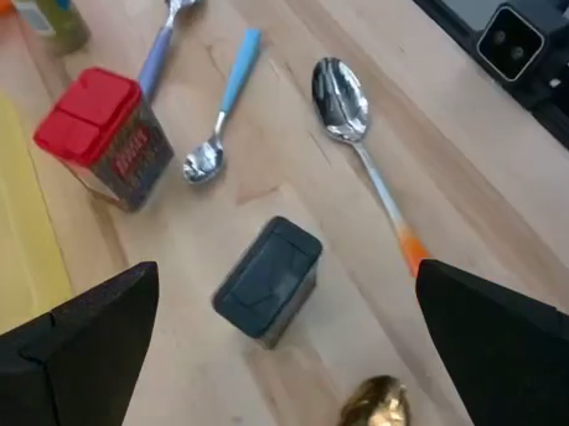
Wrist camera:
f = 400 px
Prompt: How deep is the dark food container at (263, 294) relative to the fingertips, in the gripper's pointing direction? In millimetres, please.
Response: 67

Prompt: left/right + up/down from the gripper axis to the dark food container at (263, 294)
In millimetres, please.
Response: left 5; down 48

